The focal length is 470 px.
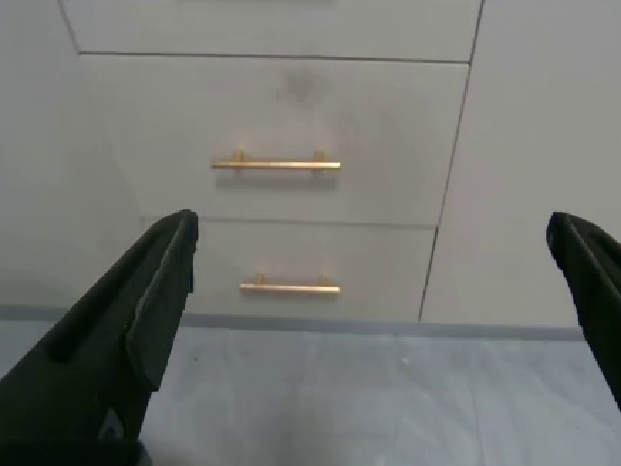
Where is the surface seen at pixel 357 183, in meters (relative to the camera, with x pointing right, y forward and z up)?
(0.065, 0.631, 0.067)

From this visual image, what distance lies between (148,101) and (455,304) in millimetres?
586

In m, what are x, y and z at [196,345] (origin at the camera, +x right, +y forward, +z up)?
(-0.212, 0.889, -0.213)

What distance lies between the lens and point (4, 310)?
957mm

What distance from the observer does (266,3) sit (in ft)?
1.560

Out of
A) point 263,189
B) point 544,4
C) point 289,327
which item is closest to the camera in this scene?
point 544,4

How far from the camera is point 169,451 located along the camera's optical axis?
76.4 centimetres

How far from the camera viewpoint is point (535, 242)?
2.266 feet

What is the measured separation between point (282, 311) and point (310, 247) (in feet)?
0.612

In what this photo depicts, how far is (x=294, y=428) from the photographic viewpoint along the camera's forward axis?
0.768m

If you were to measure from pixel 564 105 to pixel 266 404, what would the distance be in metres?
0.642

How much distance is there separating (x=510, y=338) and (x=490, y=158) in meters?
0.415

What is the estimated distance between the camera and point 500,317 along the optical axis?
0.830 metres

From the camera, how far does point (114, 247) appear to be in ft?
2.488

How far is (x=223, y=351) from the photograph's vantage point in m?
0.875

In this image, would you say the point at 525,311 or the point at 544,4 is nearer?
the point at 544,4

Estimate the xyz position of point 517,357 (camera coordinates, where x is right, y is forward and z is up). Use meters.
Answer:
(0.378, 0.818, -0.226)

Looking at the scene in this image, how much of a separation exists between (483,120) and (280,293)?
1.452 ft

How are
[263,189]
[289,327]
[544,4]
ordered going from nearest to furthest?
[544,4] < [263,189] < [289,327]

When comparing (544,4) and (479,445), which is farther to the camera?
(479,445)

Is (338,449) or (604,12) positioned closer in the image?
(604,12)

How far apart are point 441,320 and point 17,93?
728 millimetres

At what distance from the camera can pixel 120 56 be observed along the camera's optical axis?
526 mm
